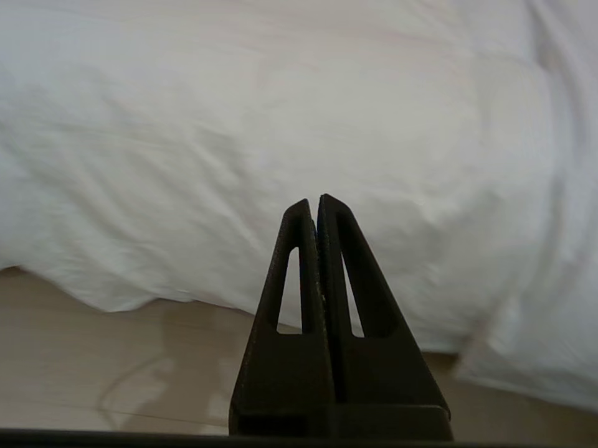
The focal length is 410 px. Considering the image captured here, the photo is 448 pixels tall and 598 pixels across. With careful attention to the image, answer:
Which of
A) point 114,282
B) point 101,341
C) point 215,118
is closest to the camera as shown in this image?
point 215,118

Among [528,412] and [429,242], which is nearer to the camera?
[429,242]

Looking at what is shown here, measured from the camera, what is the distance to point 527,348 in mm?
636

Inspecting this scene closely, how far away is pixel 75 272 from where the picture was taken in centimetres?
67.7

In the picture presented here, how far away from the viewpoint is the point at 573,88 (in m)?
0.604

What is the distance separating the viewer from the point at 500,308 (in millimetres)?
641

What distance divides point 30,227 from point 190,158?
294 millimetres

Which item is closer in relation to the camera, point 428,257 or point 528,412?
point 428,257

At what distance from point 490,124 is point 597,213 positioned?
181 mm

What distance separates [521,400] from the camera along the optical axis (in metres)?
0.966

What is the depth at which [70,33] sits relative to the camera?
1.694 ft

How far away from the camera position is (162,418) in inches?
32.57

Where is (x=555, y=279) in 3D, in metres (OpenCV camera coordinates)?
(0.359, 0.077, 0.584)

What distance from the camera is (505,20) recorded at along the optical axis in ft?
2.390

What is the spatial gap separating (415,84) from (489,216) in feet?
0.697

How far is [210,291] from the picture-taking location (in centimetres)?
68.7

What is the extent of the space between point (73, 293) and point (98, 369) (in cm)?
21.7

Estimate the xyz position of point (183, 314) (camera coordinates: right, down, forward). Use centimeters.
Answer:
(-27.0, 21.1, 94.0)

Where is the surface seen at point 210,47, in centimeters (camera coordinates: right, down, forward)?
(-12.0, -23.8, 54.6)

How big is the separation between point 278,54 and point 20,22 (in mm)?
338

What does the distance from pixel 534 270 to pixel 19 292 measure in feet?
3.368

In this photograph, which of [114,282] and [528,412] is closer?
[114,282]

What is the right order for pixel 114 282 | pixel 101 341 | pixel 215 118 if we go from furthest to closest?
pixel 101 341
pixel 114 282
pixel 215 118
